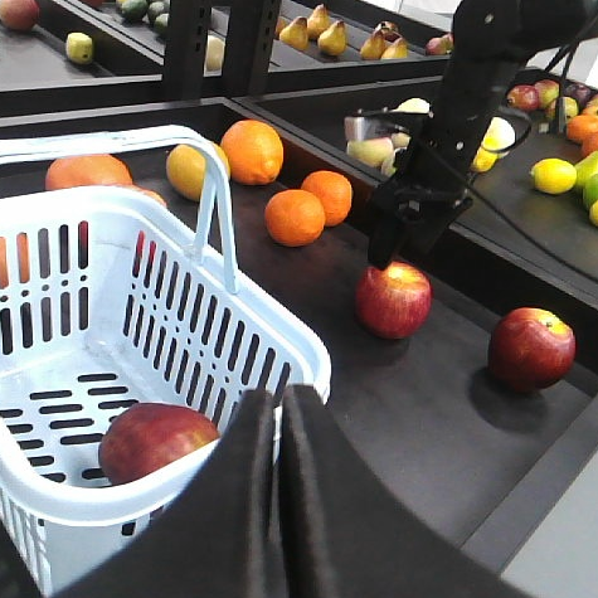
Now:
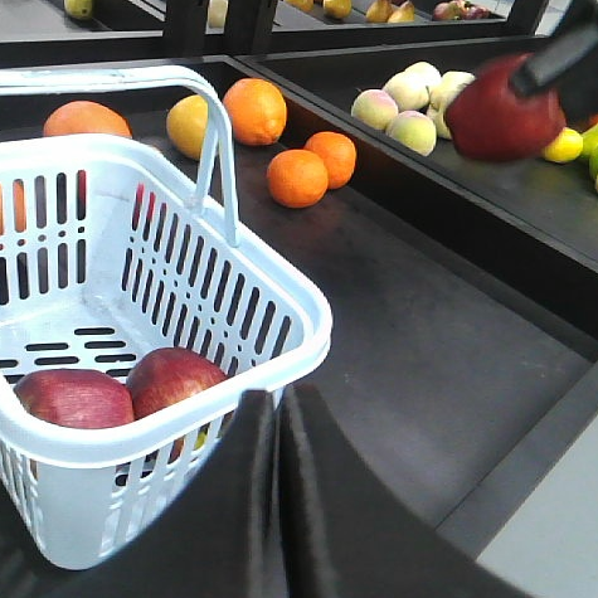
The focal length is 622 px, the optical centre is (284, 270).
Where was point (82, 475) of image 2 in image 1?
[87, 531]
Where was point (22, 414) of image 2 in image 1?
[30, 475]
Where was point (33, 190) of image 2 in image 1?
[36, 242]
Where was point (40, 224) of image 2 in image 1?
[44, 275]
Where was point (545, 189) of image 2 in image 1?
[540, 221]
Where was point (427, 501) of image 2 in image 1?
hidden
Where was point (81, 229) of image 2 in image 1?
[83, 278]
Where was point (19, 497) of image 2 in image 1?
[26, 551]
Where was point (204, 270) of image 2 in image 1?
[204, 316]
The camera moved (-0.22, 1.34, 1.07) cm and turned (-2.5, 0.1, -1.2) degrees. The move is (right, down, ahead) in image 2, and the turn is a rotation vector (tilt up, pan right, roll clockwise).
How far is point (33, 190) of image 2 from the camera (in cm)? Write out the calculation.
In image 1: (36, 242)
Lens distortion: small
With the camera's turn undone = (36, 242) rotated by (2.5, -0.1, 1.2) degrees = (35, 209)
Parallax in y = 209 - 190 = 19 px
Pixels from centre = 209 - 270 = -61 px
Depth = (focal length × move down - pixels from centre × move ahead) / parallax = (622 × 1.34 - (-61) × 1.07) / 19 = (833.48 - (-65.27)) / 19 = 898.75 / 19 = 47.3 cm
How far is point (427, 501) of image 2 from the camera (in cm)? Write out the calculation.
In image 1: hidden, so can't triangulate
Depth by eye ≈ 46.0 cm
